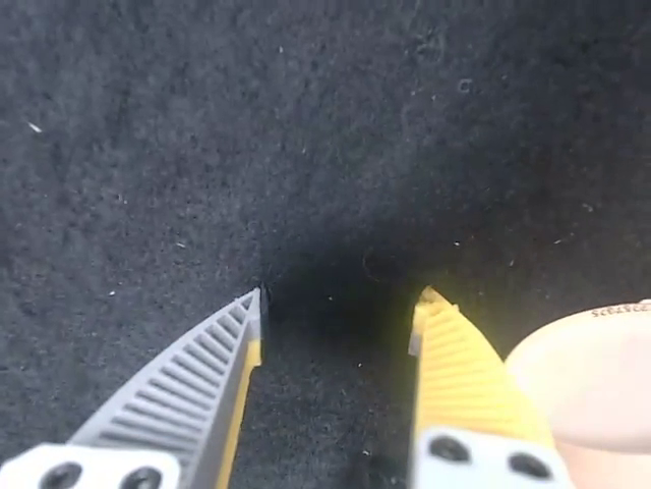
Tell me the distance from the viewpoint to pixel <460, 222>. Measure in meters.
0.121 m

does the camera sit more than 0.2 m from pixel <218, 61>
No

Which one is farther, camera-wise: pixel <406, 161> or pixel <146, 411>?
Pixel <406, 161>

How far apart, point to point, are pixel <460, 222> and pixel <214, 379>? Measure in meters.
0.073 m

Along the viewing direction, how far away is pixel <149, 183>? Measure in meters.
0.117 m

